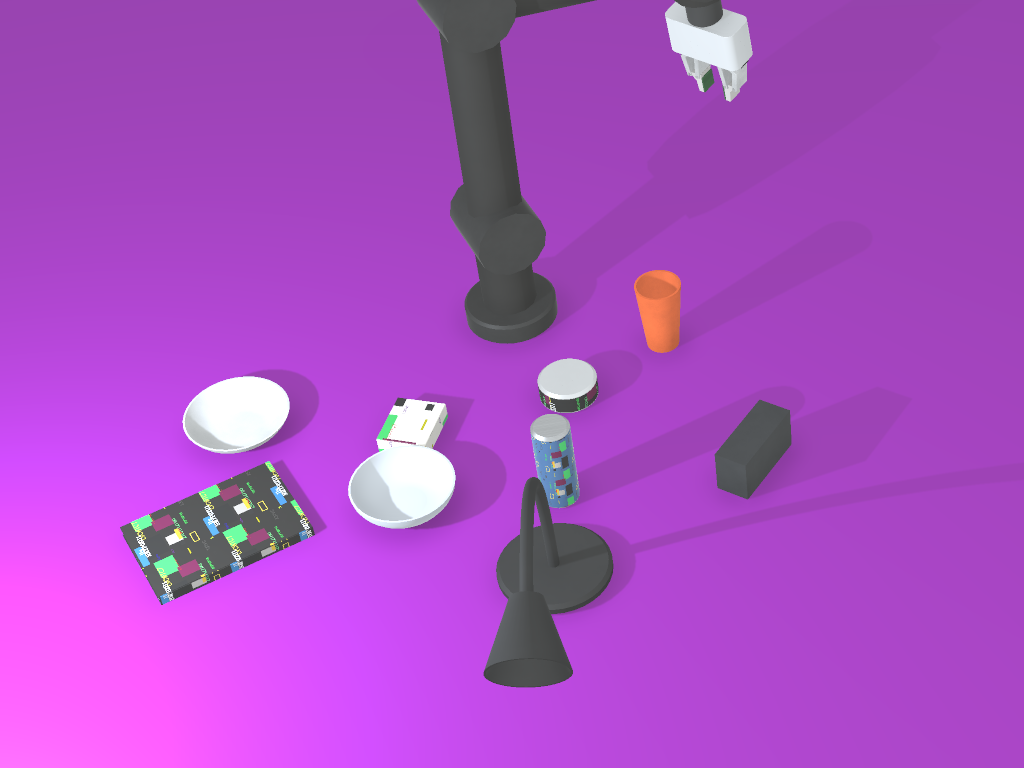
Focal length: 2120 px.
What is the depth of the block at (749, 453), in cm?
288.9
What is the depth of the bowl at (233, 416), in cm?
304.3
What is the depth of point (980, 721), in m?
2.527
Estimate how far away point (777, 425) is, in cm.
284.9
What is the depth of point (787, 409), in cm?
287.0
